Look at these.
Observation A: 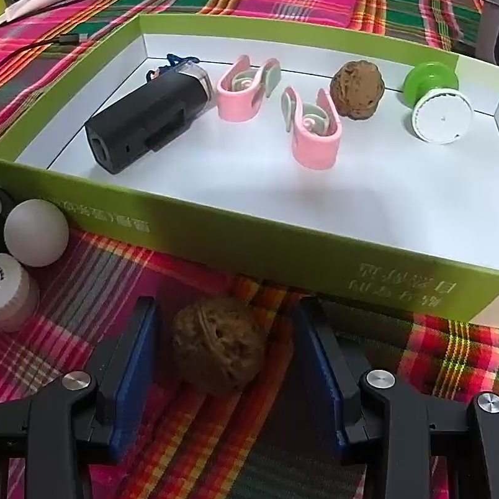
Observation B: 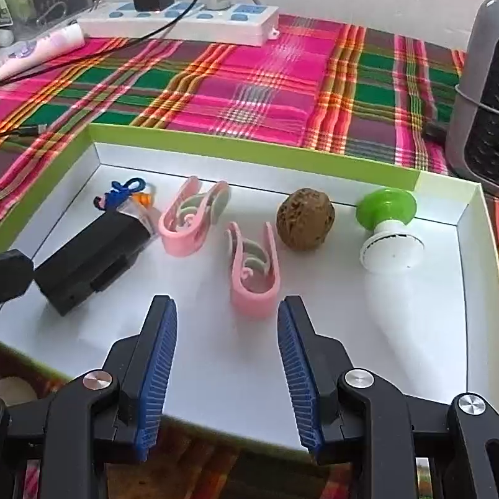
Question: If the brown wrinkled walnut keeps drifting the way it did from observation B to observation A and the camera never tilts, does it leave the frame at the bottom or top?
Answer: Bottom.

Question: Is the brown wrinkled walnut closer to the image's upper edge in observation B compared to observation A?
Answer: Yes.

